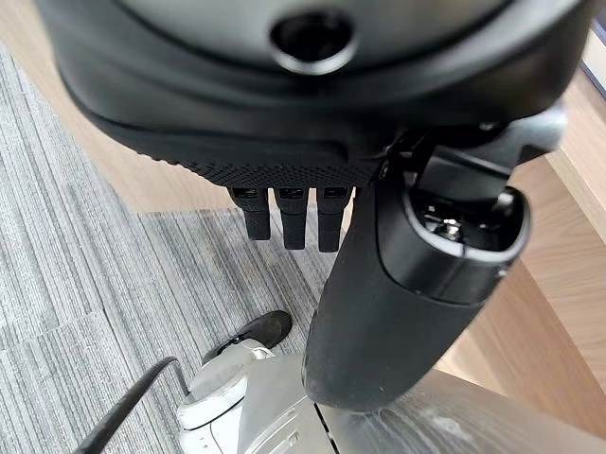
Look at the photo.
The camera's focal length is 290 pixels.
Comparing the surface at column 379, row 78 and the surface at column 435, row 411, the more distant object is the surface at column 435, row 411.
Along the camera's viewing axis, the surface at column 403, row 175 is 6.5 cm out.
Looking through the camera, the surface at column 386, row 236 is about 6.5 cm away.
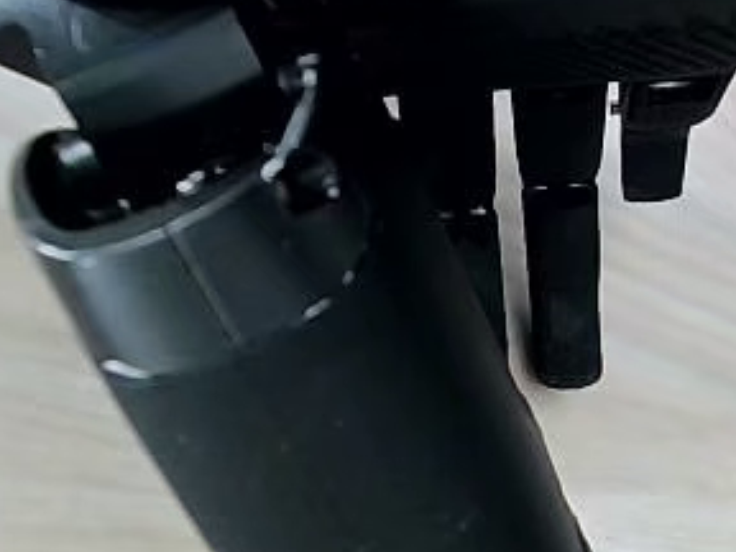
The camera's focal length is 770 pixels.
Comparing the surface at column 550, row 320 and the surface at column 663, row 236, the more distant object is the surface at column 663, row 236.
Along the camera's viewing axis, the surface at column 34, row 159 is 6.7 cm out.
Looking through the camera, the surface at column 389, row 223 is about 7.1 cm away.
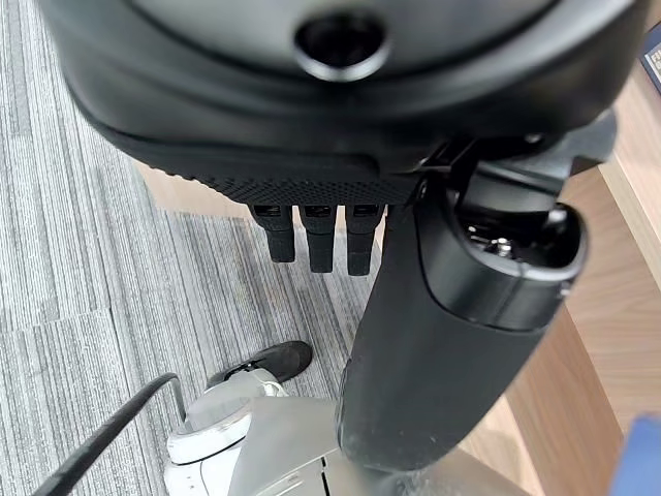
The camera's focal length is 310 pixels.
Comparing the surface at column 84, row 458 and the surface at column 394, row 342, the more distant object is the surface at column 84, row 458.
Along the camera's viewing axis, the surface at column 321, row 370 is 58.8 cm out.
Looking through the camera, the surface at column 37, row 78 is about 60.3 cm away.
